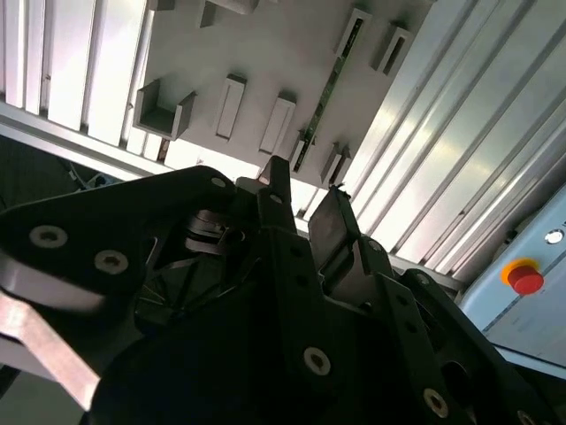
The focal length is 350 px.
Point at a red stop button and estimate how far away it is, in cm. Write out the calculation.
Position in the image: (525, 279)
Edges: (514, 269), (536, 291)
Size in the image = sqrt((536 - 514)^2 + (291 - 269)^2) = 31 px
Real size: about 3.1 cm
Depth = focal length * real size / size in the image = 350 * 3.1 / 31 = 35.0 cm
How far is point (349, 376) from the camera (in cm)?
7.2
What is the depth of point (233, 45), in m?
0.295
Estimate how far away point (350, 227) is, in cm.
12.9
